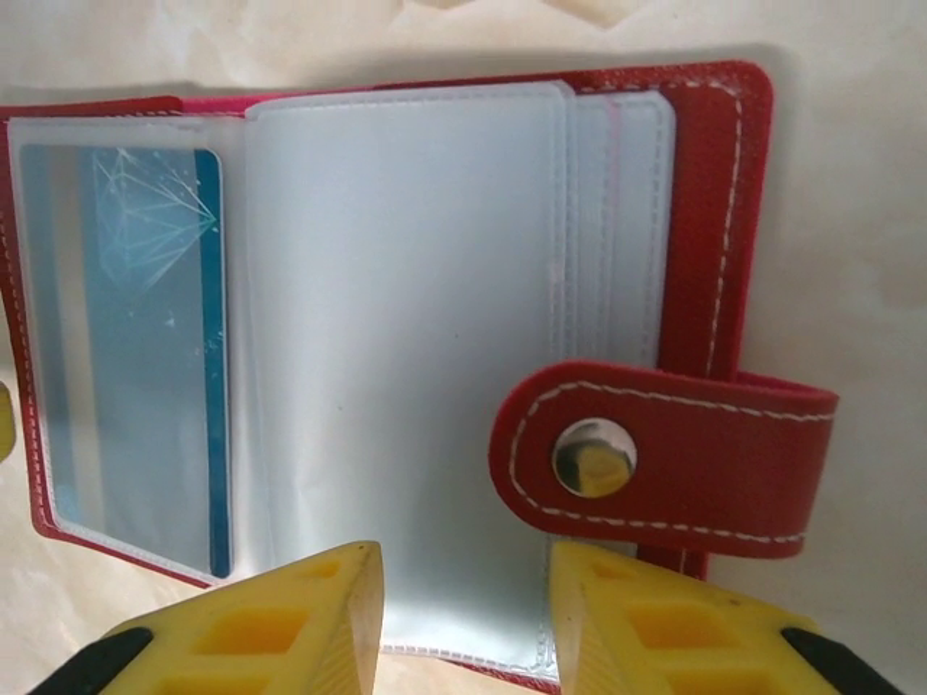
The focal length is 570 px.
**If this photo were turned upside down, would the blue credit card located at <120, 235> show up to the left or right of the wallet located at <423, 319>?**
right

**Which direction, left or right, should a viewer glance to move from the blue credit card located at <120, 235> over to the wallet located at <423, 319> in this picture?**
right

